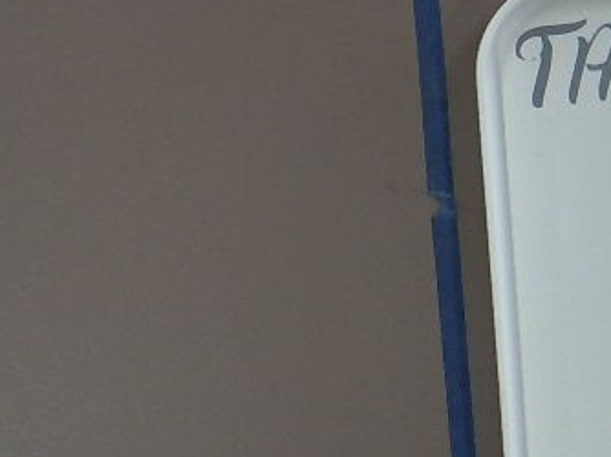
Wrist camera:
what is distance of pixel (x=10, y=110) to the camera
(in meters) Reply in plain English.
From the lens, pixel (x=10, y=110) is about 0.337 metres away.
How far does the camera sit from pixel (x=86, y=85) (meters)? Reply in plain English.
Looking through the camera, pixel (x=86, y=85) is about 0.335 metres away.
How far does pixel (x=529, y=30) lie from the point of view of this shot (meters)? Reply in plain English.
Along the camera's viewing axis, pixel (x=529, y=30) is 0.324 metres out.
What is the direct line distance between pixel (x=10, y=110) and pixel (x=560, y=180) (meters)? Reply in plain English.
Between pixel (x=10, y=110) and pixel (x=560, y=180), the distance is 0.221 metres.
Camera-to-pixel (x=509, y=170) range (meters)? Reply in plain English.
From the viewpoint of this photo, pixel (x=509, y=170) is 0.335 metres away.
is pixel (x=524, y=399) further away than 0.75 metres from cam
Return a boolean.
false
